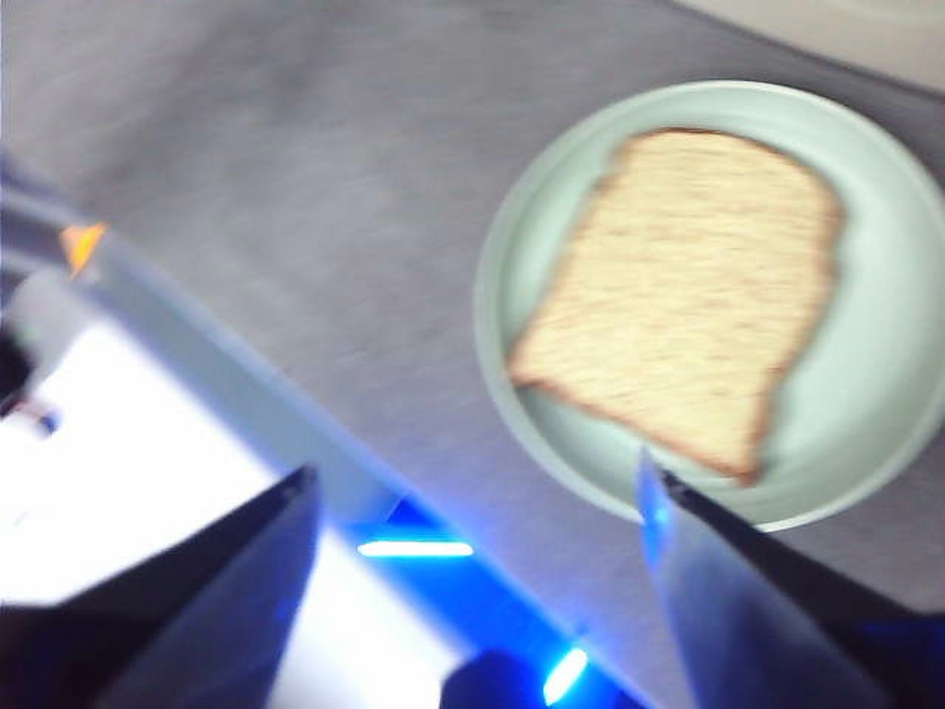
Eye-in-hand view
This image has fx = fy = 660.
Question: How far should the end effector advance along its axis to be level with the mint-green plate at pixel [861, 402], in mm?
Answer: around 137 millimeters

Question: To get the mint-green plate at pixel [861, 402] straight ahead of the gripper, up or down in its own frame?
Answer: down

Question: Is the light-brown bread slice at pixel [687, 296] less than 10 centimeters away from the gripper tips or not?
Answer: no

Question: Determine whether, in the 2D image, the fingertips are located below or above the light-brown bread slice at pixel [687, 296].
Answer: below

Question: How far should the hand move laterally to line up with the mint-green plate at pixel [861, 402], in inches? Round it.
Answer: right by 6 inches

